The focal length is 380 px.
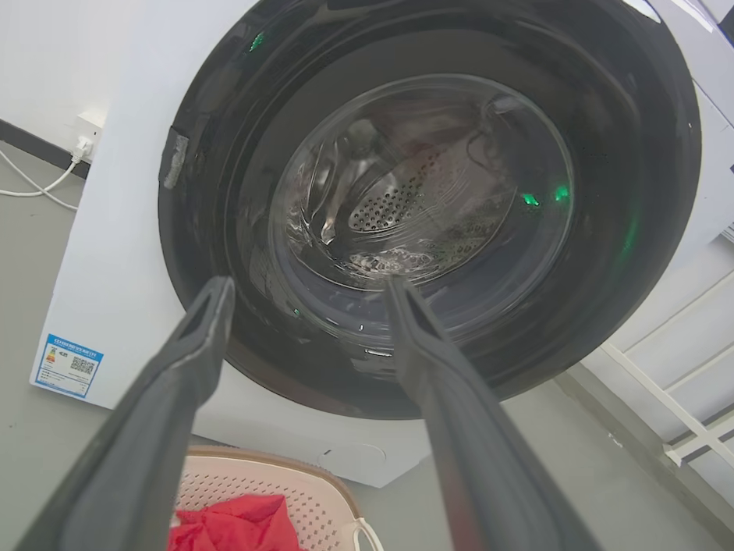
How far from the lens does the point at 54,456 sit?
45.9 centimetres

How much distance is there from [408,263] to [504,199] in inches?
5.07

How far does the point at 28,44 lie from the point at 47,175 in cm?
29.2

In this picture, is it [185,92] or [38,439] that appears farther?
[38,439]

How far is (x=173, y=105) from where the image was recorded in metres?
0.295

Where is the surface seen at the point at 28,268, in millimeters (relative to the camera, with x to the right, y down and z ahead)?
(-628, -11, 626)

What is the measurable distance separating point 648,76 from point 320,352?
39.4 cm

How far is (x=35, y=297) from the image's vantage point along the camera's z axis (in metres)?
0.597

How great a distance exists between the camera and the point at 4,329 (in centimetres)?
52.6

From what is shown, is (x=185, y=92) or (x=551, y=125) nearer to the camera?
(x=185, y=92)

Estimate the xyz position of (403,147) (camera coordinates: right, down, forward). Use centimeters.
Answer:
(3.6, -12.8, 38.6)

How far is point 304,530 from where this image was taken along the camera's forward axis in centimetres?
55.5

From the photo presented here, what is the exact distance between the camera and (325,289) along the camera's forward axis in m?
0.461

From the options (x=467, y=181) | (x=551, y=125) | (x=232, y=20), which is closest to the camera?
(x=232, y=20)

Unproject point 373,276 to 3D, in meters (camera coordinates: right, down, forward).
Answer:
(0.007, 0.001, 0.484)

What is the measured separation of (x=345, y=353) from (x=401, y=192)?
200 millimetres

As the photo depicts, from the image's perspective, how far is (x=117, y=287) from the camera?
0.397 meters

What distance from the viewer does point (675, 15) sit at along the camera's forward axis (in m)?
0.334

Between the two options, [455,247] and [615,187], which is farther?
[455,247]

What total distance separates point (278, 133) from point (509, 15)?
0.636 ft

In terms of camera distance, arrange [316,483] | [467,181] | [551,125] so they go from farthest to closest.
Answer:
[316,483] → [467,181] → [551,125]

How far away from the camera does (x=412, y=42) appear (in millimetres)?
289

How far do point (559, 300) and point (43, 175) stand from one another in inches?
42.97
